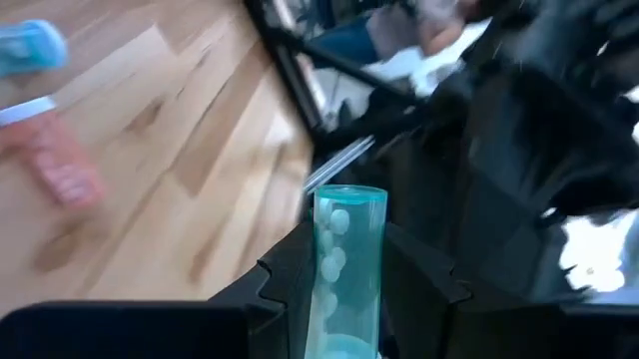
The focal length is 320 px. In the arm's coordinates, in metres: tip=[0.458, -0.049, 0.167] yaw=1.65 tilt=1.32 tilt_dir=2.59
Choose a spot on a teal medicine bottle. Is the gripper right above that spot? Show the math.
Teal medicine bottle: at (342, 261)
Spot straight below the gripper: (26, 289)
Error right in the image: about -0.013 m (measured in the arm's xy plane; from this camera angle, the point appears right of the landing spot)
Error up in the image: about -0.012 m (measured in the arm's xy plane; from this camera angle, the point appears above the landing spot)
Image right, in the arm's axes = (cos(yaw), sin(yaw)) = (cos(1.65), sin(1.65)) = (-0.079, 0.997)
Image up, in the arm's axes = (-sin(yaw), cos(yaw)) = (-0.997, -0.079)
Move = error right * image right + error up * image up = -0.013 * (-0.079, 0.997) + (-0.012) * (-0.997, -0.079) = (0.013, -0.012) m
Target = tip + move = (0.458, -0.049) + (0.013, -0.012) = (0.471, -0.061) m
Distance to move = sqrt(0.013^2 + (-0.012)^2) = 0.018 m
Lined up (within 0.02 m)? 0.018 < 0.02, so yes
